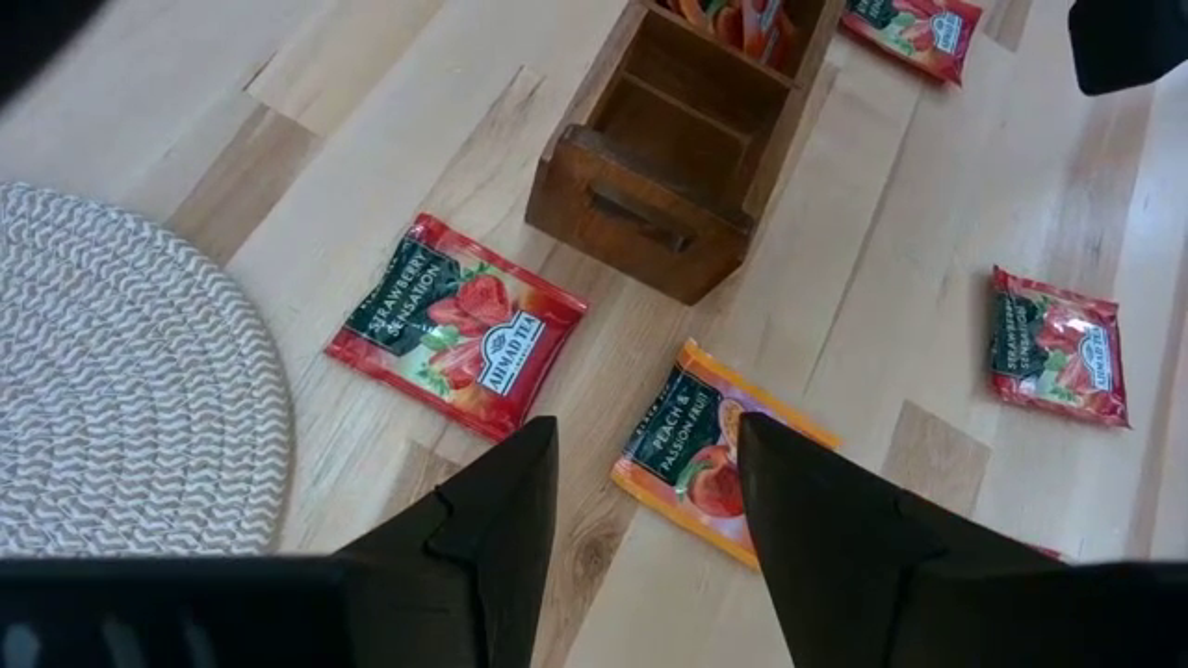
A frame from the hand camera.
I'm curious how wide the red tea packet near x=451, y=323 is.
7.0 cm
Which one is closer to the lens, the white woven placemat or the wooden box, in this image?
The white woven placemat
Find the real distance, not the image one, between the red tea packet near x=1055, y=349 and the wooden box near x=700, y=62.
21.4 cm
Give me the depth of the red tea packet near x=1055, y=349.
28.1 cm
